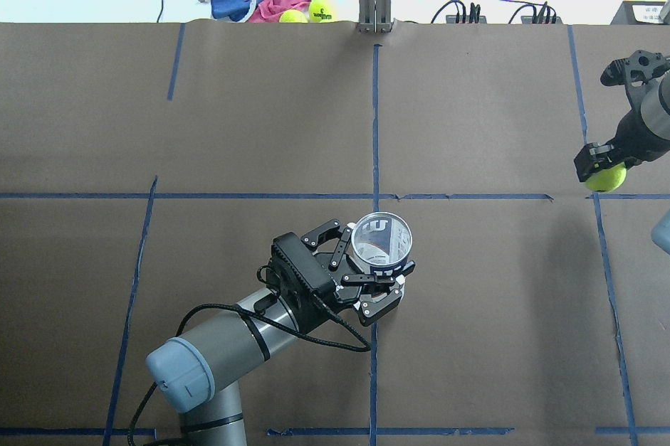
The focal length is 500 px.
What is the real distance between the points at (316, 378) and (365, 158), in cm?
40.7
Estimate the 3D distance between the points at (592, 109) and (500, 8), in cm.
40.4
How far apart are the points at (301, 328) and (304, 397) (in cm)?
24.5
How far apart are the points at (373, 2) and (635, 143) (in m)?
0.58
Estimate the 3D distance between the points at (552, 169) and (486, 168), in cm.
12.1
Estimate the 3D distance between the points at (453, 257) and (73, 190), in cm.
69.0
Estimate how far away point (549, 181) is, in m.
0.91
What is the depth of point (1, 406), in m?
0.76
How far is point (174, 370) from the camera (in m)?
0.50
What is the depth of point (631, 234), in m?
0.87
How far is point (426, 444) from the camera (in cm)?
75.0
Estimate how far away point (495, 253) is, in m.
0.86
